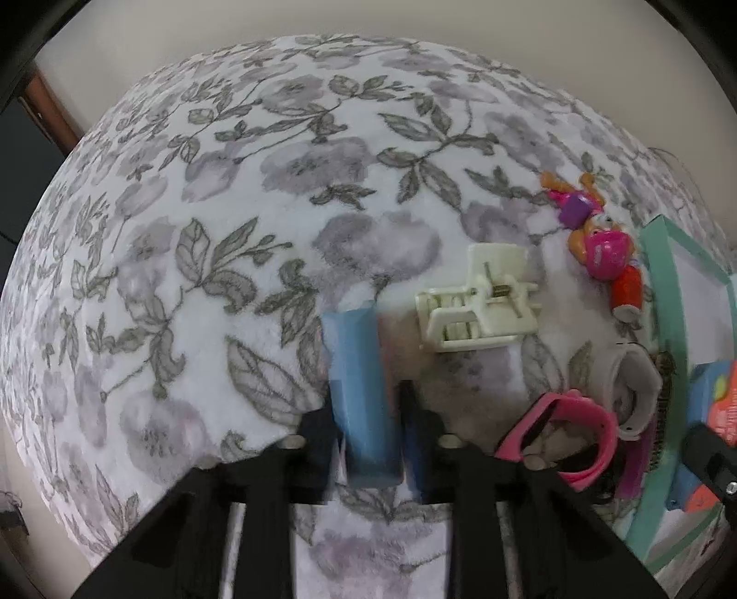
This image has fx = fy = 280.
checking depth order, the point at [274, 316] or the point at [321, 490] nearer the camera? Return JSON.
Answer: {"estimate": "point at [321, 490]"}
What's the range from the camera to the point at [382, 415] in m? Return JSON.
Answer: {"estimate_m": 0.088}
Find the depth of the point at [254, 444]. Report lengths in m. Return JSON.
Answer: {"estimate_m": 0.118}
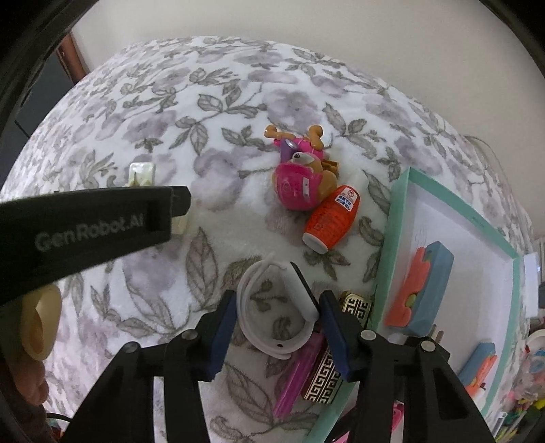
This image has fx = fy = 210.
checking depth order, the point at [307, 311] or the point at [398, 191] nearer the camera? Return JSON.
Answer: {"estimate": "point at [307, 311]"}
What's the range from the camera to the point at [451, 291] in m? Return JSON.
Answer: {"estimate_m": 0.142}
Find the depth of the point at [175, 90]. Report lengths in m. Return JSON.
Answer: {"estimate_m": 0.205}
